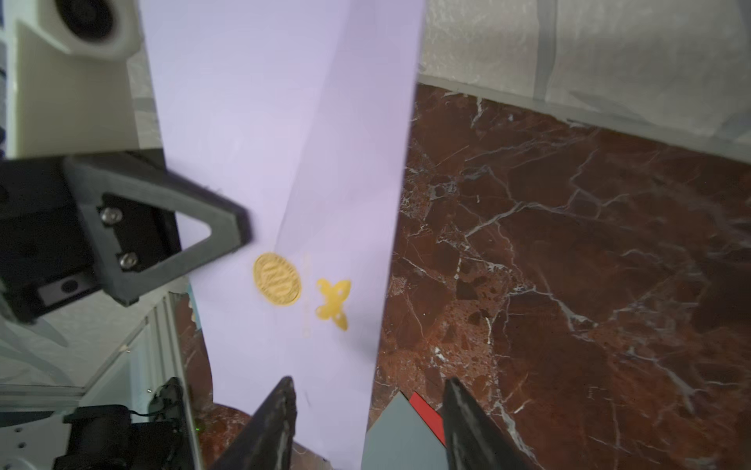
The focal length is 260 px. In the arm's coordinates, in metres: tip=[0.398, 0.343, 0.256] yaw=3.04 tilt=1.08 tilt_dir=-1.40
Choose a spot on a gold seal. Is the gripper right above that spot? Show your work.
Gold seal: pixel (275, 273)
Spot straight below the gripper: (468, 403)
Gap right in the image ≈ -0.039 m
Gap up in the image ≈ 0.041 m
Image right, in the arm's axes = (cos(yaw), sin(yaw)) = (cos(3.04), sin(3.04)) = (-0.995, 0.101)
Image up, in the arm's axes = (-sin(yaw), cos(yaw)) = (-0.101, -0.995)
Move = gap right × image right + gap up × image up = -0.039 × (-0.995, 0.101) + 0.041 × (-0.101, -0.995) = (0.035, -0.045) m
Goal = tip + move = (0.398, 0.343) + (0.035, -0.045) = (0.433, 0.298) m
Distance to move = √(0.035² + (-0.045)²) = 0.057 m
Lined up (within 0.02 m)? 0.057 ≥ 0.02, so no
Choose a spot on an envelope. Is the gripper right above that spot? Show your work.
Envelope: pixel (282, 80)
Spot straight below the gripper: (468, 403)
Gap right in the image ≈ 0.000 m
Gap up in the image ≈ 0.078 m
Image right, in the arm's axes = (cos(yaw), sin(yaw)) = (cos(3.04), sin(3.04)) = (-0.995, 0.101)
Image up, in the arm's axes = (-sin(yaw), cos(yaw)) = (-0.101, -0.995)
Move = gap right × image right + gap up × image up = 0.000 × (-0.995, 0.101) + 0.078 × (-0.101, -0.995) = (-0.008, -0.078) m
Goal = tip + move = (0.398, 0.343) + (-0.008, -0.078) = (0.390, 0.265) m
Distance to move = √((-0.008)² + (-0.078)²) = 0.078 m
Lined up (within 0.02 m)? 0.078 ≥ 0.02, so no
